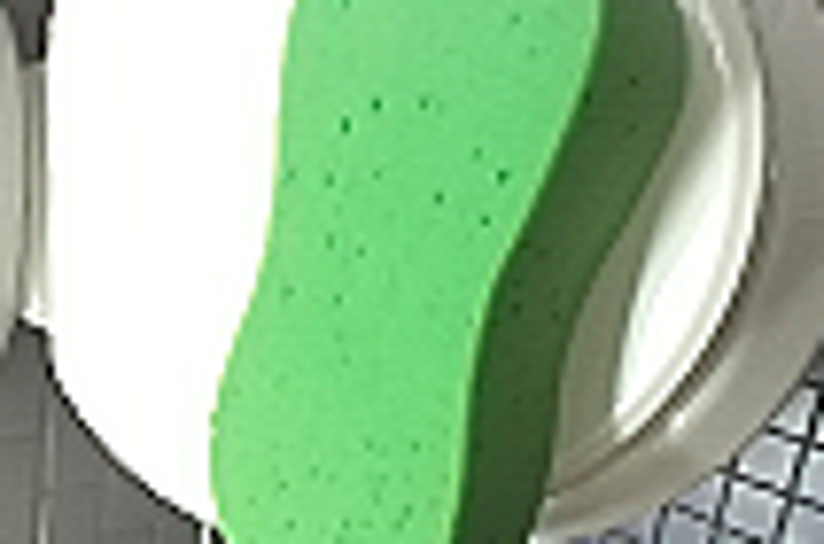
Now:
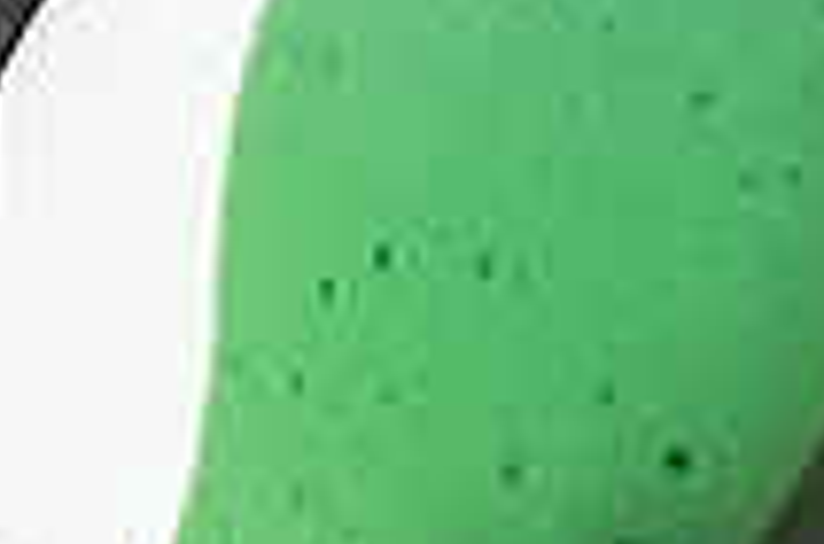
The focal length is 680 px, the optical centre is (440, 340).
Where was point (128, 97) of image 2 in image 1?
[165, 4]
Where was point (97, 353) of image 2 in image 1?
[140, 215]
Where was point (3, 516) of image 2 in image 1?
[66, 349]
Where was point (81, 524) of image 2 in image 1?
[134, 347]
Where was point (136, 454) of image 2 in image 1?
[177, 291]
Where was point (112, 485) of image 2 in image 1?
[158, 316]
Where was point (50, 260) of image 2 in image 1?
[95, 141]
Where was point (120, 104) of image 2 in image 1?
[158, 10]
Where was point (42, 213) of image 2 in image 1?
[87, 102]
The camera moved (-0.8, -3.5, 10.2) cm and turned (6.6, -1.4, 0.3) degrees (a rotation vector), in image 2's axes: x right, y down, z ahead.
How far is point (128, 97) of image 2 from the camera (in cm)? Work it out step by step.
Match in image 1: (165, 4)
Lens distortion: small
Without the rotation = (165, 4) rotated by (-6.6, 1.4, -0.3) degrees = (195, 100)
Disparity in x = 195 - 128 = 67 px
Pixels from centre = 195 - 440 = -245 px
Depth = (focal length × move right - pixels from centre × move ahead) / disparity = (680 × (-0.8) - (-245) × 10.2) / 67 = (-544 - (-2499)) / 67 = 1955 / 67 = 29.2 cm
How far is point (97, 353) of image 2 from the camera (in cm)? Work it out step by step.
Match in image 1: (140, 215)
Lens distortion: small
Without the rotation = (140, 215) rotated by (-6.6, 1.4, -0.3) degrees = (163, 297)
Disparity in x = 163 - 97 = 66 px
Pixels from centre = 163 - 440 = -277 px
Depth = (focal length × move right - pixels from centre × move ahead) / disparity = (680 × (-0.8) - (-277) × 10.2) / 66 = (-544 - (-2825.4)) / 66 = 2281.4 / 66 = 34.6 cm
